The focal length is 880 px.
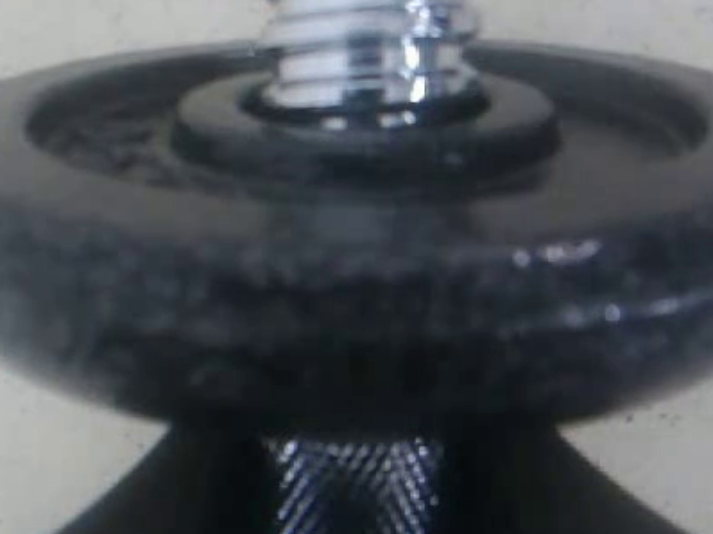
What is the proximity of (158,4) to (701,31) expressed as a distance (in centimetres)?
8.4

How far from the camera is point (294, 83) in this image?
9.3 centimetres

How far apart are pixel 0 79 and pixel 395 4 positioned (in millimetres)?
90

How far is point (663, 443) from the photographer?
0.14 m

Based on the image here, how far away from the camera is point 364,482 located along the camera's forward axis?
0.298 feet

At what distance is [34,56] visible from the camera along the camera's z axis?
0.15m

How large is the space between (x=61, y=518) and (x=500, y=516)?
0.11 metres

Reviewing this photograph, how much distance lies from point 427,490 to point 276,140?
0.04 m

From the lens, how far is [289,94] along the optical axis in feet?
0.31

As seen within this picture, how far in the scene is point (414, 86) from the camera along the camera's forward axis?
91 mm

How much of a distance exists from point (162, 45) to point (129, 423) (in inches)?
2.65

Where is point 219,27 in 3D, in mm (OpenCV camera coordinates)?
(-22, -39, 143)

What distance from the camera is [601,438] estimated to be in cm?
14.2

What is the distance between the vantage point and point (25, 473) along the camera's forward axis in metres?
0.17

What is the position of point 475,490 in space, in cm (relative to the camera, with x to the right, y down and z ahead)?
(1.2, 2.3, 9.2)

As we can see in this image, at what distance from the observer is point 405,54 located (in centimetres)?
9.0

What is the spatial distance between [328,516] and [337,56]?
0.05 metres

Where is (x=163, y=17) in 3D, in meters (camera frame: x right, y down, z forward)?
(-0.032, -0.041, 0.145)
